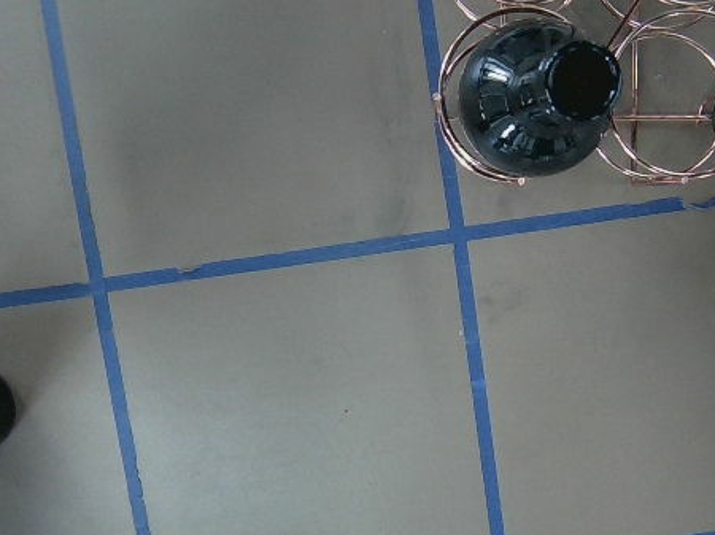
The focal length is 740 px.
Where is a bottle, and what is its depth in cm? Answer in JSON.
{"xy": [541, 88], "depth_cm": 27.1}
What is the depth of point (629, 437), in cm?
51.9
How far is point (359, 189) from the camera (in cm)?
49.7
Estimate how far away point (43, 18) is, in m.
0.480
